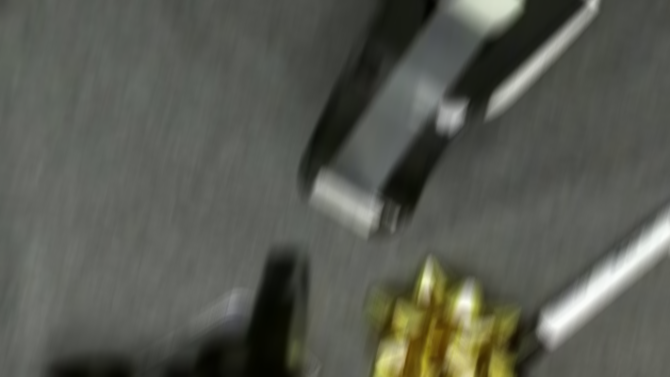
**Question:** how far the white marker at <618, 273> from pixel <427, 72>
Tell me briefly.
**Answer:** Pixel <427, 72> lies at a distance from the white marker at <618, 273> of about 146 mm.

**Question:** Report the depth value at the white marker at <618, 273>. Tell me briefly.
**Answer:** The white marker at <618, 273> lies at roughly 340 mm from the camera.

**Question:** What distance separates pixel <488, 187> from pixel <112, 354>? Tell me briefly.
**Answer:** The 3D distance between pixel <488, 187> and pixel <112, 354> comes to 199 mm.

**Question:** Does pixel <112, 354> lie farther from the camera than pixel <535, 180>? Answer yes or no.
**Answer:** yes

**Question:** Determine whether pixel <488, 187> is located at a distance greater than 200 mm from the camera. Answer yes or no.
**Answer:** yes

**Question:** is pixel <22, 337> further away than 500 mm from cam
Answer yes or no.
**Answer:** no

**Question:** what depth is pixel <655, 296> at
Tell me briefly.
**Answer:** The distance between the lens and pixel <655, 296> is 352 mm.

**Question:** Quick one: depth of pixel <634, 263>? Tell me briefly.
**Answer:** Seen from the camera, pixel <634, 263> lies at a depth of 337 mm.

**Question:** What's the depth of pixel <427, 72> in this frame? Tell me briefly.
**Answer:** From the lens, pixel <427, 72> is about 258 mm away.

